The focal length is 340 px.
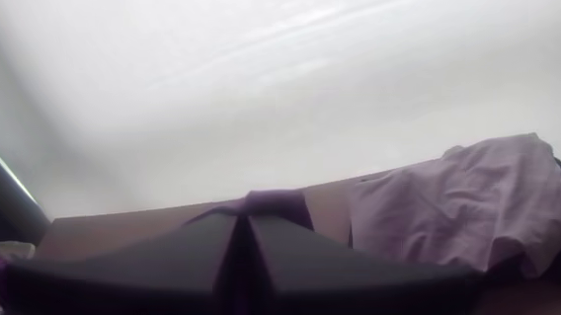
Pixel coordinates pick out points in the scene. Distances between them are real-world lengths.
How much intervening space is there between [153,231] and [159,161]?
20.2 centimetres

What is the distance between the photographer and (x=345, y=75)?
57.5cm

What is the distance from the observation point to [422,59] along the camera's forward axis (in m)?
0.532

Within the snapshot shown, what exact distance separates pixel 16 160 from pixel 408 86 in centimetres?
123.6

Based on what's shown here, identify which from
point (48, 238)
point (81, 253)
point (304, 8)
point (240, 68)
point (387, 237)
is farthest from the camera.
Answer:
point (48, 238)

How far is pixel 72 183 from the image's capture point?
3.079 ft

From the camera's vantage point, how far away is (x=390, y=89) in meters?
0.581

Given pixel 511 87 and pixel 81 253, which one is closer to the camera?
pixel 511 87

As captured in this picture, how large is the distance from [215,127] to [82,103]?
34.1cm

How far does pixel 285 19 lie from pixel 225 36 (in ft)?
0.360

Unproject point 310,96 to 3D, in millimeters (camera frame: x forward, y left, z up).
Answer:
(613, -56, 111)

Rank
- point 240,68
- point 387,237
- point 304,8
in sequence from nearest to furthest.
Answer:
point 387,237 < point 304,8 < point 240,68

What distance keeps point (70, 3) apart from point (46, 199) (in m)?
0.858

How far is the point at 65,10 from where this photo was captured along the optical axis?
21.19 inches

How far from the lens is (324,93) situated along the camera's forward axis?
605 mm

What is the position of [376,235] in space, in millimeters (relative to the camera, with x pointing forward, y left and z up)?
(390, -116, -94)

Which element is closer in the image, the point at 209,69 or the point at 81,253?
the point at 209,69

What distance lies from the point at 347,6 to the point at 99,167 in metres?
0.762

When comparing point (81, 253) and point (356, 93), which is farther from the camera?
point (81, 253)

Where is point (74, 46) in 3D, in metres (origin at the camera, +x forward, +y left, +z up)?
(0.596, 0.435, 0.230)

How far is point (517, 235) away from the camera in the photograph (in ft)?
0.870

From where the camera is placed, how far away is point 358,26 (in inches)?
20.10

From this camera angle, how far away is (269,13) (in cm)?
51.4
